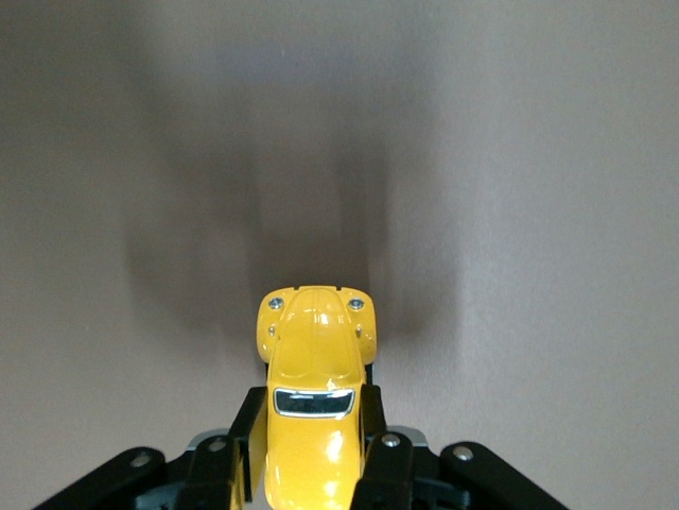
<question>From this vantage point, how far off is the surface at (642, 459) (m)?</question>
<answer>Around 0.180 meters.</answer>
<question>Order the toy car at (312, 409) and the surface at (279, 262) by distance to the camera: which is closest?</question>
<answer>The toy car at (312, 409).</answer>
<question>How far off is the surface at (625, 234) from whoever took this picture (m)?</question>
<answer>Around 0.166 meters.</answer>
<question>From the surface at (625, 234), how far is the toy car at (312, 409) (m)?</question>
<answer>Around 0.142 meters.</answer>
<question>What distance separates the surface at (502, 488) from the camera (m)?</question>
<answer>Around 0.094 meters.</answer>
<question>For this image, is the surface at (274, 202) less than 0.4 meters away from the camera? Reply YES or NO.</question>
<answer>YES.</answer>
